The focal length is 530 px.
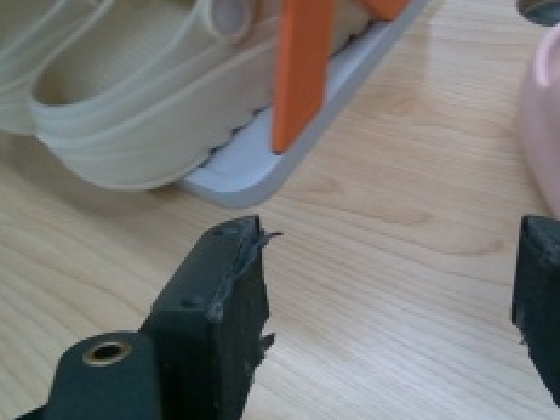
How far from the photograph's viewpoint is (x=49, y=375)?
0.242 metres

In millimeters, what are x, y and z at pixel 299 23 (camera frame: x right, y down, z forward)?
(9, -82, 237)

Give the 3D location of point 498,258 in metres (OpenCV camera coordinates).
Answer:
(0.086, 0.019, 0.198)

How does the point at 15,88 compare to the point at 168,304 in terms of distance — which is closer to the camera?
the point at 168,304

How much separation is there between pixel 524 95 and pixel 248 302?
0.174 meters

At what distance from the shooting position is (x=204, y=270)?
0.083 m

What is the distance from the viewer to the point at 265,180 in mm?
254

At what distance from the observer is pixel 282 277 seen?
9.02 inches

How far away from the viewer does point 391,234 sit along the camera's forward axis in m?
0.223

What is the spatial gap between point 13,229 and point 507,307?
0.873 feet

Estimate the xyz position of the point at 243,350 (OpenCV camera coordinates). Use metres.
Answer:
(-0.006, 0.023, 0.086)

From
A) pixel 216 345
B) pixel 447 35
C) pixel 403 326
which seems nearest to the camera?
pixel 216 345

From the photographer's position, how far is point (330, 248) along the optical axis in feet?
0.754

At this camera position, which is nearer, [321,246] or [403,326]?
[403,326]

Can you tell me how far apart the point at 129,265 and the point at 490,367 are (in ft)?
0.570

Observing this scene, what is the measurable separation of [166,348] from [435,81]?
237 mm

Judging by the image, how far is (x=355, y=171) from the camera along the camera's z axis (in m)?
0.253

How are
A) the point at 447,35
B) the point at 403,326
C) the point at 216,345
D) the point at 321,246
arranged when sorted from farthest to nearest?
the point at 447,35 > the point at 321,246 > the point at 403,326 > the point at 216,345

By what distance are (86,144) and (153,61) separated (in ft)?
0.157

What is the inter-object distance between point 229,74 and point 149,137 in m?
0.048

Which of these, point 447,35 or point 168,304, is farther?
point 447,35

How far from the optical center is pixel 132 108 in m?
0.242

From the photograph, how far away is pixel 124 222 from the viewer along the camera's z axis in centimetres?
28.6
